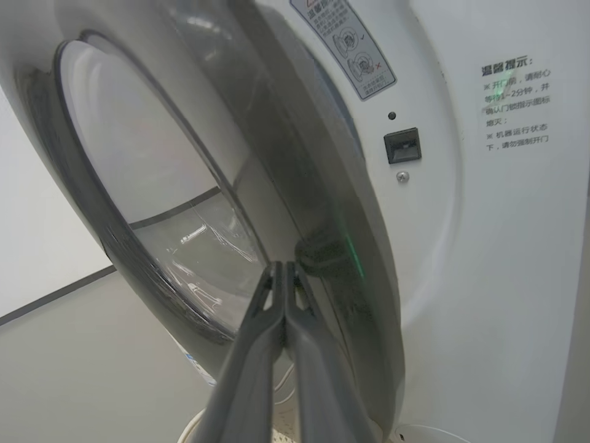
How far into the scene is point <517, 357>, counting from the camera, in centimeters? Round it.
21
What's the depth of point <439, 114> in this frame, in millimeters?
161
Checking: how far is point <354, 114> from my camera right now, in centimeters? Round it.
19
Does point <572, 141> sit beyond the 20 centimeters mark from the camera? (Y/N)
N
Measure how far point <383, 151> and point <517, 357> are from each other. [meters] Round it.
0.17
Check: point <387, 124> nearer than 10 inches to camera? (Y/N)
Y
